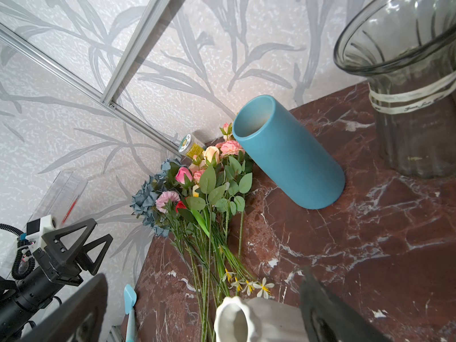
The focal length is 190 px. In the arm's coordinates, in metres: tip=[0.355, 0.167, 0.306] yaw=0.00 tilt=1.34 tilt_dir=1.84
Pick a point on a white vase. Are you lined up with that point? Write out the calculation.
White vase: pixel (256, 319)
Going straight down, the gripper lands at: (377, 335)
Offset right in the picture ~ -0.058 m
Offset up in the picture ~ 0.003 m
Picture right, in the arm's axes = (cos(yaw), sin(yaw)) = (cos(0.00), sin(0.00)) = (1.000, 0.000)
Picture up, in the arm's axes = (-sin(yaw), cos(yaw)) = (0.000, 1.000)
Move = offset right * picture right + offset up * picture up = -0.058 * (1.000, 0.000) + 0.003 * (0.000, 1.000) = (-0.058, 0.003) m
Target = tip + move = (0.355, 0.167) + (-0.058, 0.003) = (0.297, 0.170) m
Length of the move = sqrt((-0.058)**2 + 0.003**2) = 0.058 m
Lined up (within 0.02 m)? 0.058 >= 0.02, so no
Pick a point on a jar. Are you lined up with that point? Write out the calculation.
Jar: pixel (399, 45)
Going straight down, the gripper lands at: (377, 335)
Offset right in the picture ~ 0.171 m
Offset up in the picture ~ 0.206 m
Picture right, in the arm's axes = (cos(yaw), sin(yaw)) = (cos(0.00), sin(0.00)) = (1.000, 0.000)
Picture up, in the arm's axes = (-sin(yaw), cos(yaw)) = (0.000, 1.000)
Move = offset right * picture right + offset up * picture up = 0.171 * (1.000, 0.000) + 0.206 * (0.000, 1.000) = (0.171, 0.206) m
Target = tip + move = (0.355, 0.167) + (0.171, 0.206) = (0.526, 0.373) m
Length of the move = sqrt(0.171**2 + 0.206**2) = 0.268 m
Lined up (within 0.02 m)? 0.268 >= 0.02, so no
